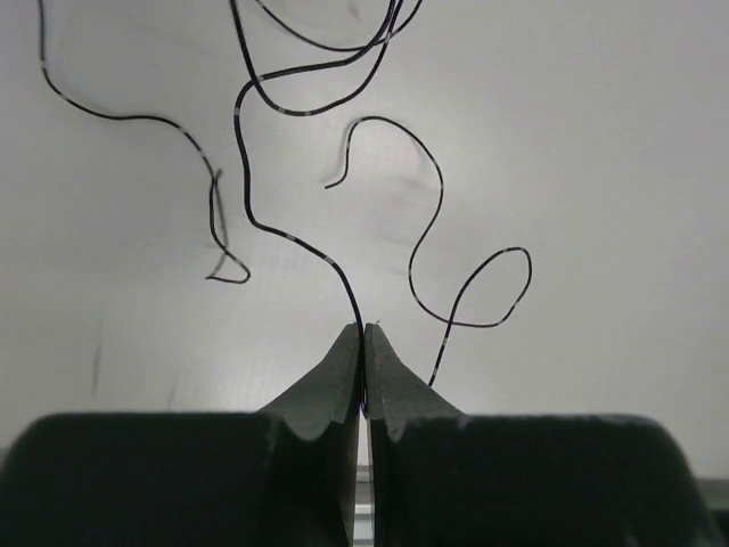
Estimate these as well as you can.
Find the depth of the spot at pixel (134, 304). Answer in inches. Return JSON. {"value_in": 9.3}
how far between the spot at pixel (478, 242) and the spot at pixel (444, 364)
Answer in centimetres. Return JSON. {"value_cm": 8.8}
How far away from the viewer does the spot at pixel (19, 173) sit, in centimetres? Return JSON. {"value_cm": 19.8}
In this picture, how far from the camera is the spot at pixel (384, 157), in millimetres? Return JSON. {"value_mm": 228}
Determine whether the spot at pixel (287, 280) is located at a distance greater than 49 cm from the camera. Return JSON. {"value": false}
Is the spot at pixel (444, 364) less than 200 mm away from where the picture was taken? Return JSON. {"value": false}
